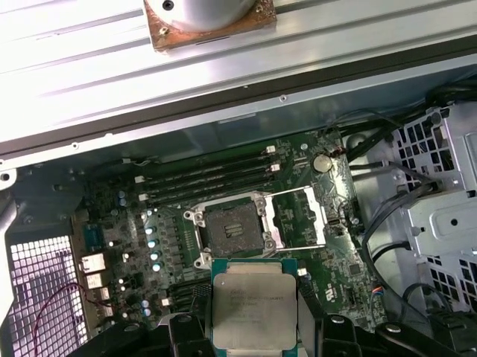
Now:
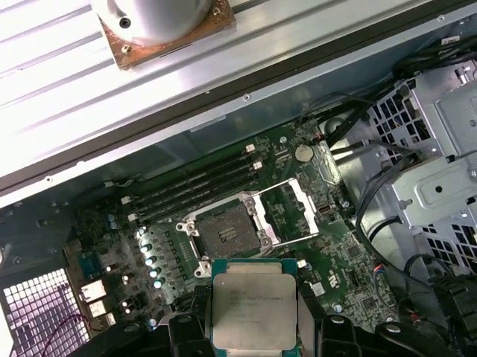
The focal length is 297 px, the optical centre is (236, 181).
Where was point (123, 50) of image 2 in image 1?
[161, 32]
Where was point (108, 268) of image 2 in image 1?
[111, 243]
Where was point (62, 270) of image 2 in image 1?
[66, 237]
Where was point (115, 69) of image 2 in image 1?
[149, 49]
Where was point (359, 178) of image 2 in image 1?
[373, 197]
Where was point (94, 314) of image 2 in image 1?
[90, 286]
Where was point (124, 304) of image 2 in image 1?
[121, 281]
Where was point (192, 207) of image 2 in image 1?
[203, 198]
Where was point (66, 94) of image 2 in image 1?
[98, 65]
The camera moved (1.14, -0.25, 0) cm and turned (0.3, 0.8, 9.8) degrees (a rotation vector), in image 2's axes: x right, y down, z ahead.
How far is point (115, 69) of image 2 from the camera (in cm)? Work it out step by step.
Same point in image 1: (149, 49)
Lens distortion: small
Corrected for the turn = (149, 49) rotated by (-0.3, -0.8, -9.8) degrees = (124, 67)
Parallax in x = 124 - 115 = 9 px, too small to triangulate
Depth ≈ 36.8 cm
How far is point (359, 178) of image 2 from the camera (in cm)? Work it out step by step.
Same point in image 1: (373, 197)
Lens distortion: small
Corrected for the turn = (373, 197) rotated by (-0.3, -0.8, -9.8) degrees = (369, 175)
Parallax in x = 369 - 359 = 10 px
Pixels from centre = 369 - 236 = 133 px
Depth = (focal length · move right - pixels from centre · move ahead) / parallax = (297 · 1.14 - 133 · 0) / 10 = (338.58 - 0) / 10 = 338.58 / 10 = 33.9 cm
